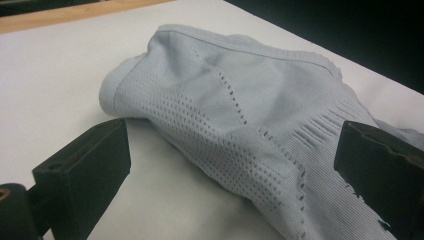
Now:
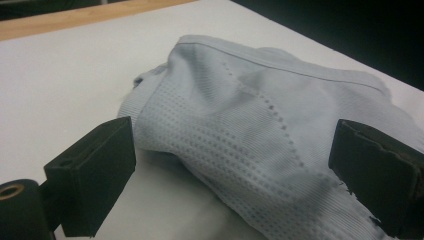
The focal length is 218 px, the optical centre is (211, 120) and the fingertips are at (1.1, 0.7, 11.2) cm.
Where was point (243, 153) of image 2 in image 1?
[197, 112]
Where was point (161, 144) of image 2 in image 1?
[134, 108]
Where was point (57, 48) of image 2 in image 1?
[54, 39]
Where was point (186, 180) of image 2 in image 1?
[157, 143]
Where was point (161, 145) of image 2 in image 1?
[134, 109]
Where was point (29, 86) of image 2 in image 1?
[29, 71]
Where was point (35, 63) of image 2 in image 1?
[34, 52]
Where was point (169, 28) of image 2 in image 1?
[157, 21]
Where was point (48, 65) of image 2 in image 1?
[46, 53]
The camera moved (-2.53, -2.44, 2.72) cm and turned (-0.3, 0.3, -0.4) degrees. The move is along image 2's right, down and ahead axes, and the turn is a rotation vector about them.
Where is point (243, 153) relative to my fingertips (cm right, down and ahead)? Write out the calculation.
Match in image 1: (197, 112)
Lens distortion: small
Corrected for the turn = (197, 112) rotated by (0.3, -0.3, 0.4) degrees = (196, 111)
Parallax in x = 196 - 243 = -47 px
Pixels from centre = 196 - 211 = -15 px
Depth = (focal length * move right - pixels from centre * move ahead) / parallax = (218 * (-2.53) - (-15) * 2.72) / (-47) = (-551.54 - (-40.8)) / (-47) = -510.74 / (-47) = 10.9 cm
Right of the camera = (x - centre x) * depth / focal length = (243 - 211) * 10.9 / 218 = 1.6 cm
Down from the camera = (y - centre y) * depth / focal length = (153 - 120) * 10.9 / 218 = 1.6 cm
From the fingertips = (right, down, depth) - fingertips = (1.6, 1.6, 10.9) - (1.1, 0.7, 11.2) = (0.5, 0.9, -0.3) cm
Between the fingers? yes
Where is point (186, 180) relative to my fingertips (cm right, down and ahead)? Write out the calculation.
Match in image 1: (157, 143)
Lens distortion: small
Corrected for the turn = (157, 143) rotated by (0.3, -0.3, 0.4) degrees = (156, 141)
Parallax in y = 141 - 180 = -39 px
Pixels from centre = 141 - 120 = 21 px
Depth = (focal length * move down - pixels from centre * move ahead) / parallax = (218 * (-2.44) - 21 * 2.72) / (-39) = (-531.92 - 57.12) / (-39) = -589.04 / (-39) = 15.1 cm
Right of the camera = (x - centre x) * depth / focal length = (186 - 211) * 15.1 / 218 = -1.7 cm
Down from the camera = (y - centre y) * depth / focal length = (180 - 120) * 15.1 / 218 = 4.2 cm
From the fingertips = (right, down, depth) - fingertips = (-1.7, 4.2, 15.1) - (1.1, 0.7, 11.2) = (-2.8, 3.5, 3.9) cm
Between the fingers? no
